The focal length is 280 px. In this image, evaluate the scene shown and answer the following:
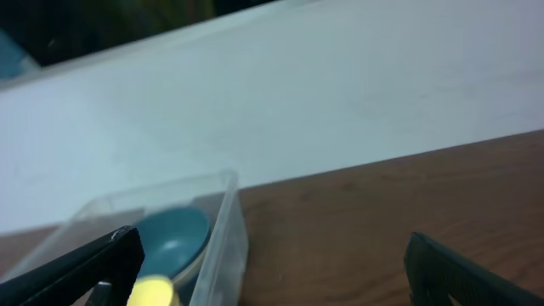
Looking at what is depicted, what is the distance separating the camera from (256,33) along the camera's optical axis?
20.50 inches

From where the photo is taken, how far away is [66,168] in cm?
66.6

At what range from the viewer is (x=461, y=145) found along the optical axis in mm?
584

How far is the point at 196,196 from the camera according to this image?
1.492 ft

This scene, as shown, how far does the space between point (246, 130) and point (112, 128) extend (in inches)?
11.95

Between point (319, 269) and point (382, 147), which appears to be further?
point (382, 147)

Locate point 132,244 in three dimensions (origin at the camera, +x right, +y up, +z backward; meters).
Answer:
(-0.046, -0.031, -0.091)

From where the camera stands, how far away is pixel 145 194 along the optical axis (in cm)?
45.8

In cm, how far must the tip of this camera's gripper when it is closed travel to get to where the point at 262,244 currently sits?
39.9

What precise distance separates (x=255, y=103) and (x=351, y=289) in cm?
38.0

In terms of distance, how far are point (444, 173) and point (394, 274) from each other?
0.259 m

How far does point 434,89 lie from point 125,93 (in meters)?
0.635

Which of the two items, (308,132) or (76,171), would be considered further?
(76,171)

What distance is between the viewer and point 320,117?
1.902ft

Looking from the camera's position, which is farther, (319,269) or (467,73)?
(467,73)

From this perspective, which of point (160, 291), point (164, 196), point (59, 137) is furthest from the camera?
point (59, 137)

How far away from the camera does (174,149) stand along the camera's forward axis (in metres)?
0.627

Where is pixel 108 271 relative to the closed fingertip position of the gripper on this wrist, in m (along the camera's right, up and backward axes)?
(-0.047, 0.000, 0.015)

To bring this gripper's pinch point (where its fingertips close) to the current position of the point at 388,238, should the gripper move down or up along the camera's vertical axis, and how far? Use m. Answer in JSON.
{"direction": "down", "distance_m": 0.094}

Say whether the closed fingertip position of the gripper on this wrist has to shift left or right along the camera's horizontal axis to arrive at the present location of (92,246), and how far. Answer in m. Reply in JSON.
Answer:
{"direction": "left", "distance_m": 0.049}

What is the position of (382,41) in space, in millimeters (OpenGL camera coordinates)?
(213, 208, -515)

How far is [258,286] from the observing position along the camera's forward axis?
0.394 metres

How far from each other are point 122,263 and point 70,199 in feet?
2.549

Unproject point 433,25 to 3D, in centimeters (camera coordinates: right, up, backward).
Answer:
(30.0, 23.1, -50.2)

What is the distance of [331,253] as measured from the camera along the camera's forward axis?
0.412 meters

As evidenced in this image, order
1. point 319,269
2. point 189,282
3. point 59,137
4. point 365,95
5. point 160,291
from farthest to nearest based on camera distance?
point 59,137, point 365,95, point 319,269, point 189,282, point 160,291

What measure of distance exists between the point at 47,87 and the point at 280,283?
0.622m
